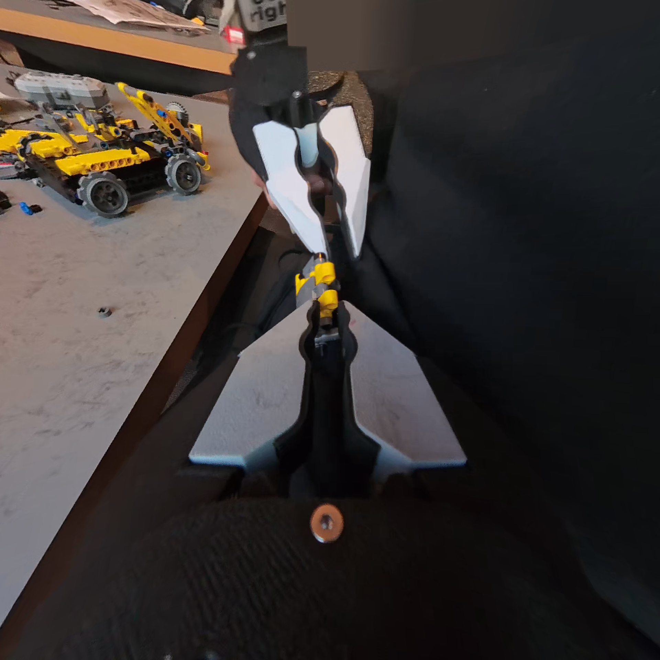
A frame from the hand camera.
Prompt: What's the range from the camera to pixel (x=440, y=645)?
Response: 3.8 cm.

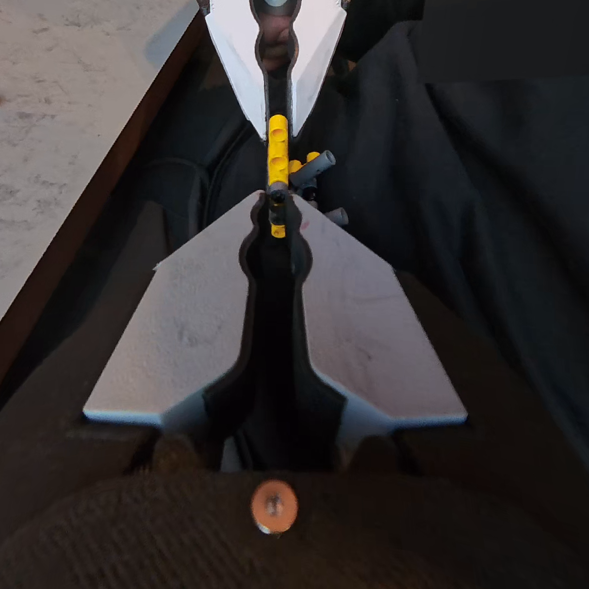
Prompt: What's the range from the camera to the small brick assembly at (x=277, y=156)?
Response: 14.7 cm.

